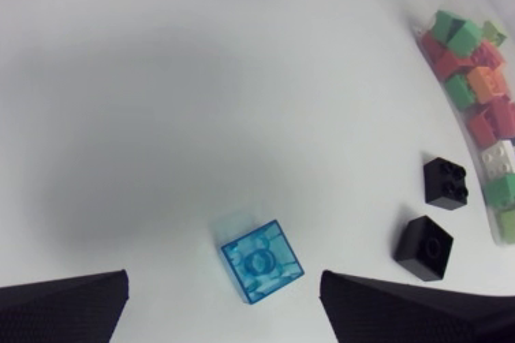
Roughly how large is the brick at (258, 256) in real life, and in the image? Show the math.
Actual size: about 3.2 cm
Edge pixels: (246, 232), (276, 290)
Apparent size = sqrt((276 - 246)^2 + (290 - 232)^2) = 65 px
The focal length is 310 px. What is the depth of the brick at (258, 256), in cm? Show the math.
Distance = focal length * actual size / apparent size = 310 * 3.2 / 65 = 15.3 cm
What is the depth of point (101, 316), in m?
0.083
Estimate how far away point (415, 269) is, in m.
0.172
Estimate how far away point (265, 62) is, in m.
0.210
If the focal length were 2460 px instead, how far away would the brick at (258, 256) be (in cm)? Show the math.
Distance = focal length * actual size / apparent size = 2460 * 3.2 / 65 = 121.1 cm
